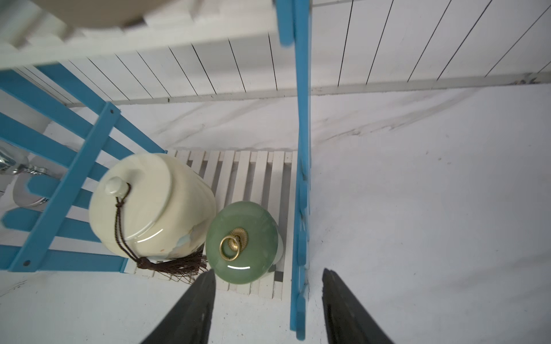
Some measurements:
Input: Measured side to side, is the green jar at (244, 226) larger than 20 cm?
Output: No
